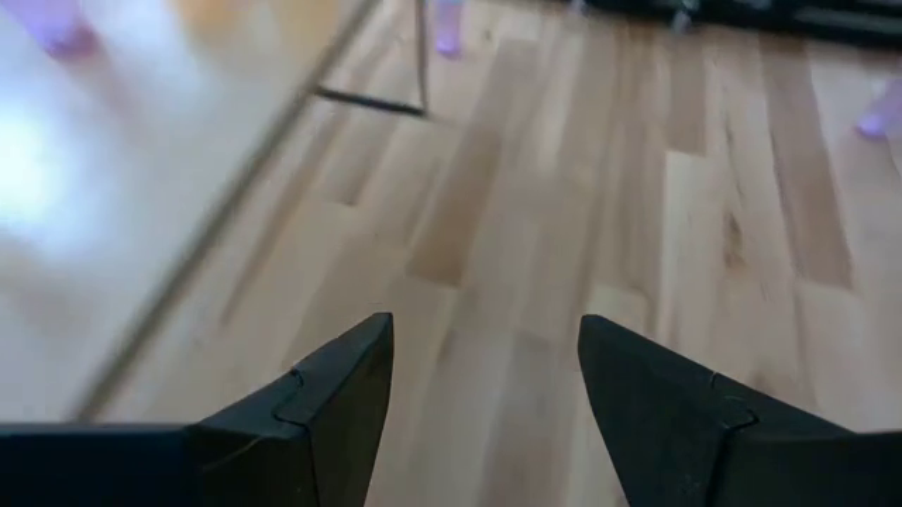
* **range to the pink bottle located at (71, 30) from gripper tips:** 0.23 m
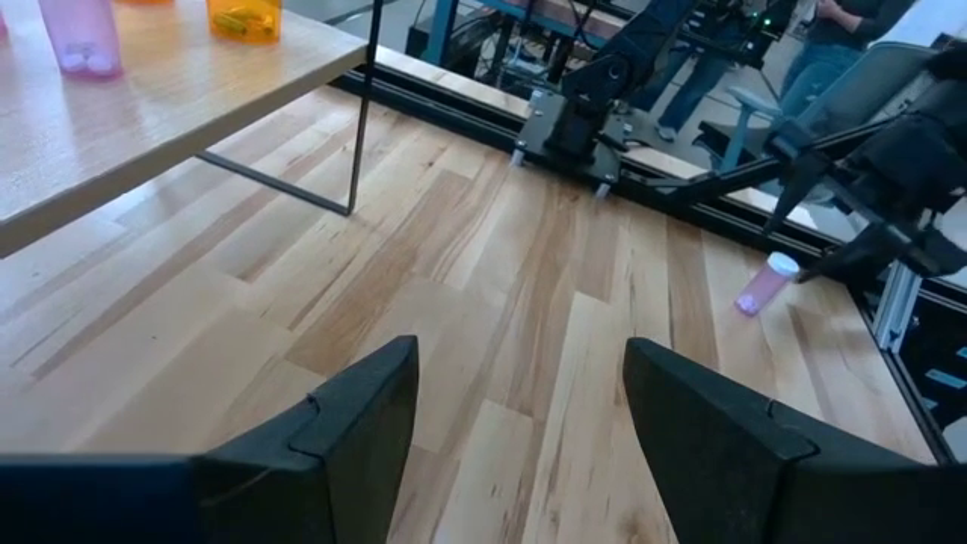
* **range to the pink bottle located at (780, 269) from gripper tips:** 0.42 m
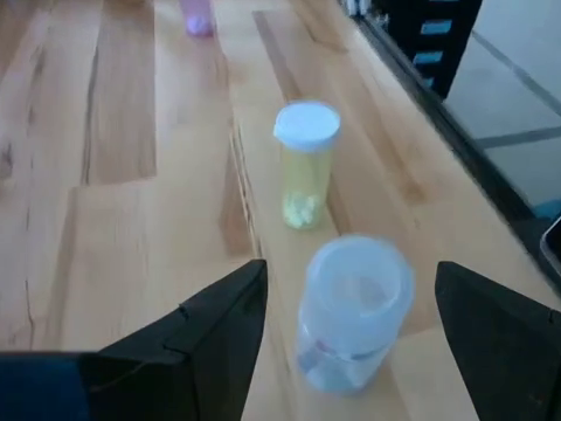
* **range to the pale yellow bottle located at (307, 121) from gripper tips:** 0.08 m
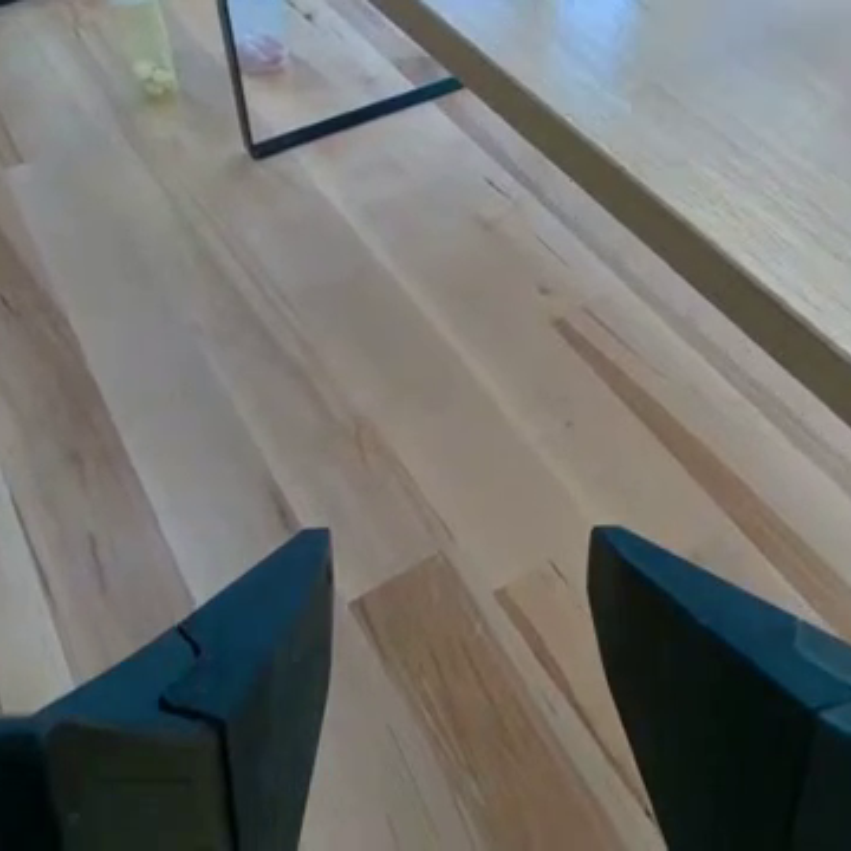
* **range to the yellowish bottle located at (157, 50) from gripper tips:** 0.42 m
